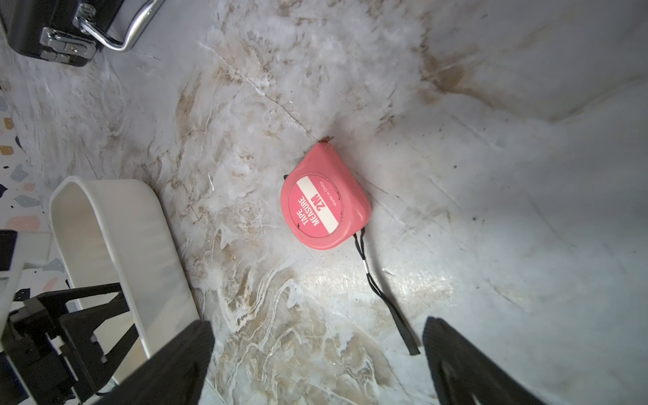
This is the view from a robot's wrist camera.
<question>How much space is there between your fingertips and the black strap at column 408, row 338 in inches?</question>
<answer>4 inches</answer>
